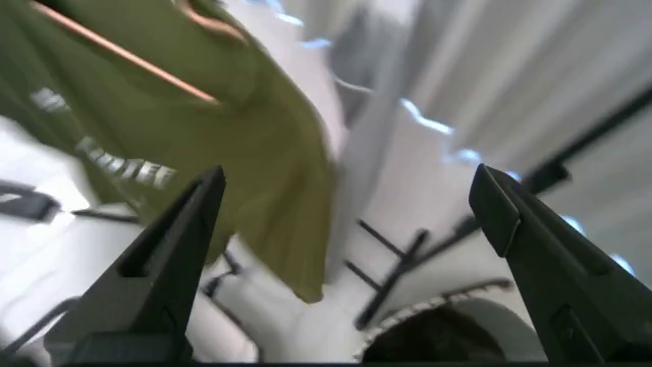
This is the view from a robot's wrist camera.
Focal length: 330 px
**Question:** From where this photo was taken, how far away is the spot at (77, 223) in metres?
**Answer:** 1.050

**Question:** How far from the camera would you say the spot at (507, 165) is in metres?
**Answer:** 1.189

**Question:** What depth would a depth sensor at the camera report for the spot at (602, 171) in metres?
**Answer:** 0.989

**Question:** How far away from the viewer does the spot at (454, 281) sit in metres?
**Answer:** 1.105

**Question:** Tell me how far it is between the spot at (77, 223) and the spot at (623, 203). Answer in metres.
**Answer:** 1.751

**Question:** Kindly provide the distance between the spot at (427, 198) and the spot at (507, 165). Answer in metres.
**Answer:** 0.309

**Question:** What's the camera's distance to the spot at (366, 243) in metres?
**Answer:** 1.133

